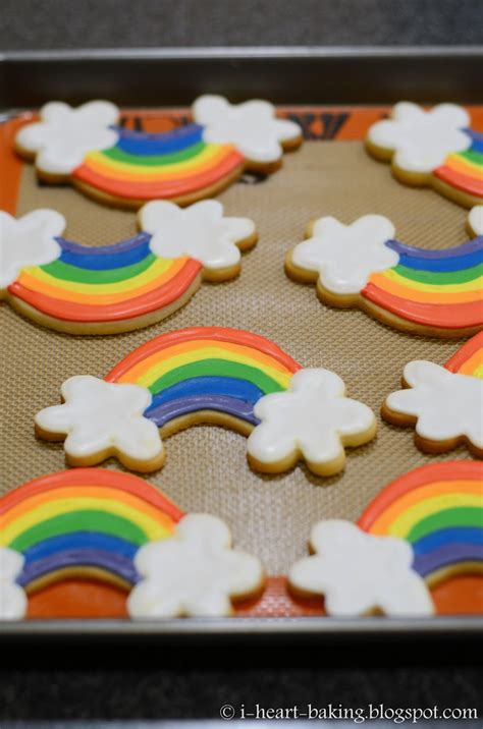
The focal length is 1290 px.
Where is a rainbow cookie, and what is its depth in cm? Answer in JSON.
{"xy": [210, 397], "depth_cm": 41.9}
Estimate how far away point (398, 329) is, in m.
0.443
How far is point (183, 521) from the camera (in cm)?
39.0
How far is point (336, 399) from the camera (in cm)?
41.7
